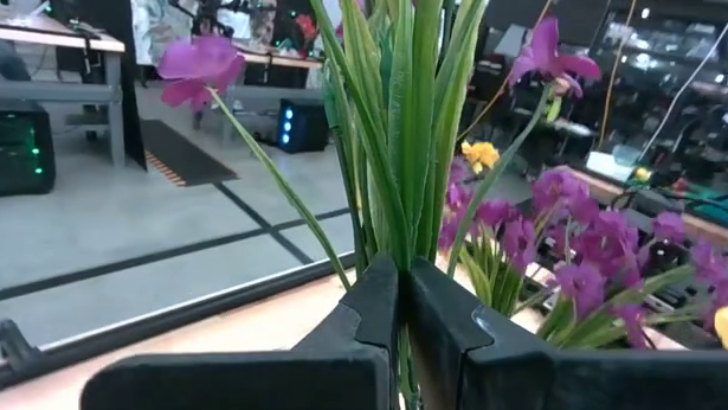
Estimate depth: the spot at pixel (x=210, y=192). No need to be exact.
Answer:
2.66m.
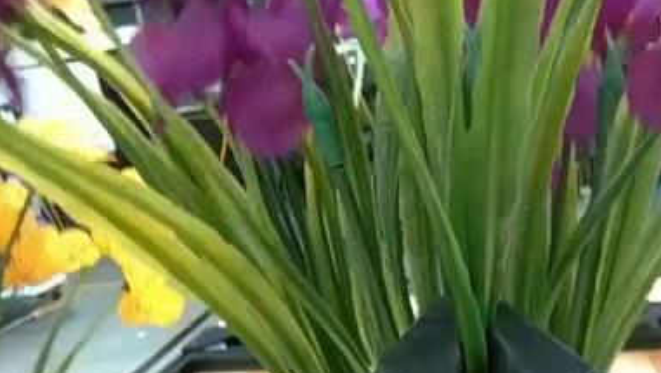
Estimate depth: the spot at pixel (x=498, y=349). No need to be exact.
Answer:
0.08m.
